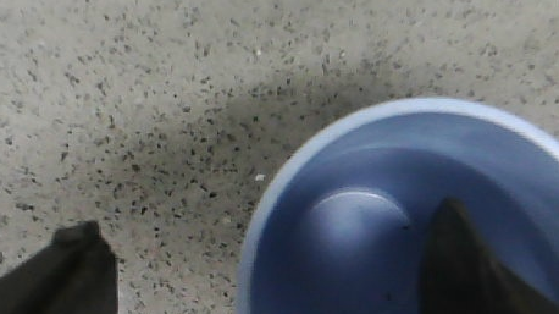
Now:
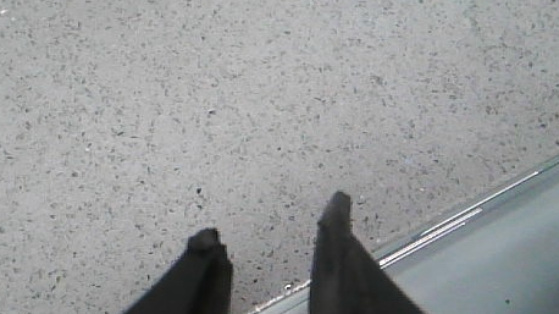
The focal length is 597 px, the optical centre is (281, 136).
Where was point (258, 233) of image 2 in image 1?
out of view
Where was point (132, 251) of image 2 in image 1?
out of view
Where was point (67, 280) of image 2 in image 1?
out of view
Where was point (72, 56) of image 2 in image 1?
out of view
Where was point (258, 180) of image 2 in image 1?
out of view
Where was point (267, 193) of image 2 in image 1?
out of view
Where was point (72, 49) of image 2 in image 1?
out of view
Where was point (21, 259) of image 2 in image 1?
out of view
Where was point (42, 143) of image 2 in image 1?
out of view
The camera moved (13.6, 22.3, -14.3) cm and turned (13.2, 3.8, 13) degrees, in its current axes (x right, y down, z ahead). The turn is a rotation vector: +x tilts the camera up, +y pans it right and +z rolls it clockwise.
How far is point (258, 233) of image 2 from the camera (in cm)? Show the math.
Match in image 1: out of view, so can't triangulate
Estimated depth ≈ 28.5 cm
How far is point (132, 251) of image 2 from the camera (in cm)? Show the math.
Match in image 1: out of view, so can't triangulate
Estimated depth ≈ 28.0 cm
